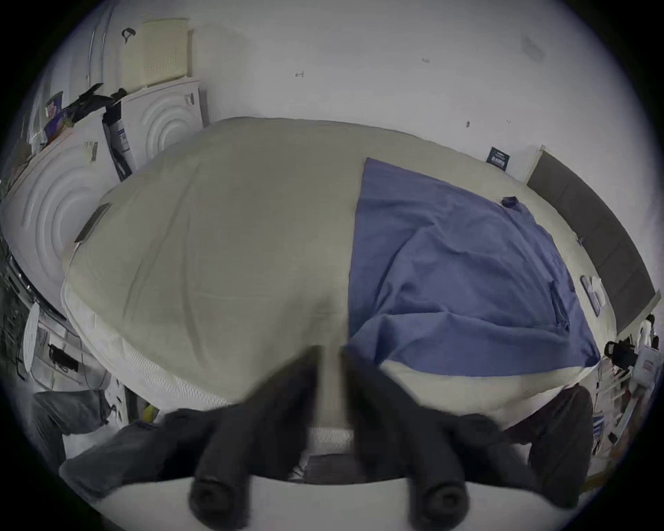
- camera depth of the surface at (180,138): 0.677 meters.
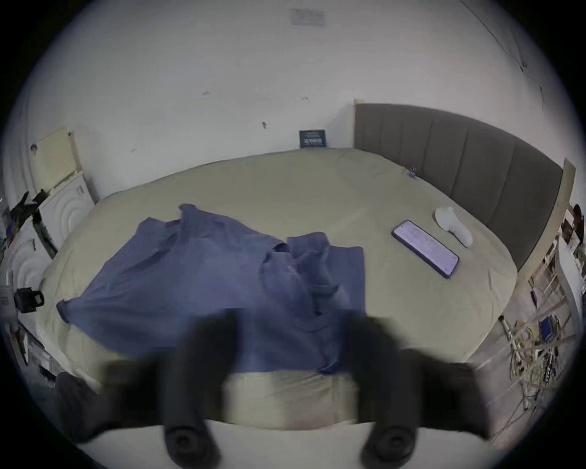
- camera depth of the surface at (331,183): 0.538 meters.
